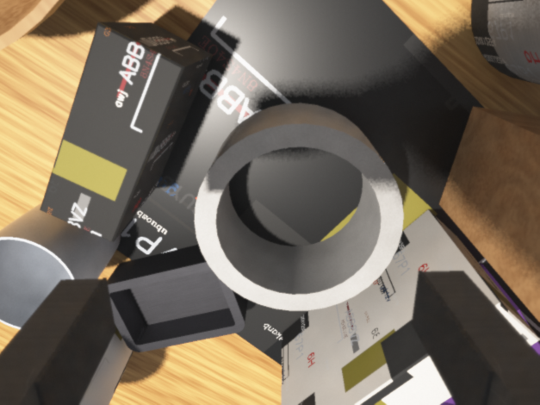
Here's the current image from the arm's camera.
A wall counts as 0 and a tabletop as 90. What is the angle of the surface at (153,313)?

90°

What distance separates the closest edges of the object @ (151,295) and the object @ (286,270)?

0.7 cm

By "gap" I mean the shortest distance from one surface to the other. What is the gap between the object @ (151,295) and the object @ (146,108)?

4.1 cm

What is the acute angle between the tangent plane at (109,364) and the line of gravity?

0°

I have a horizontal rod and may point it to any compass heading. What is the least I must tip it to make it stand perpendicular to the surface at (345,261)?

0°

